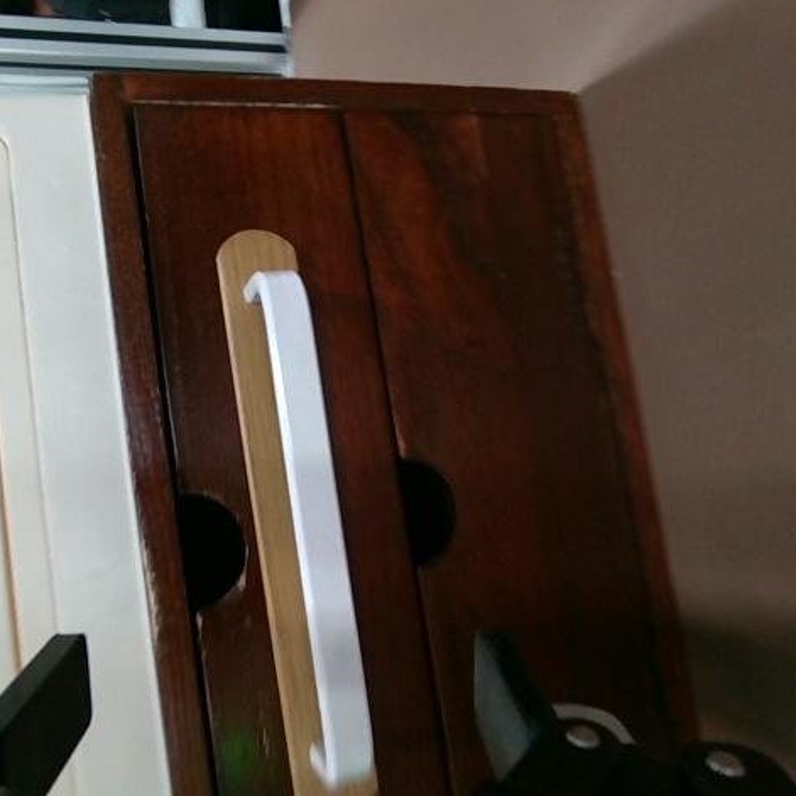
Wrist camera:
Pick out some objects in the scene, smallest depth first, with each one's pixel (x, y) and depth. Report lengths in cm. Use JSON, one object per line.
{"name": "white door handle", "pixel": [343, 756], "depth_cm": 19.0}
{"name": "dark wooden cabinet", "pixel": [490, 468], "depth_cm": 24.8}

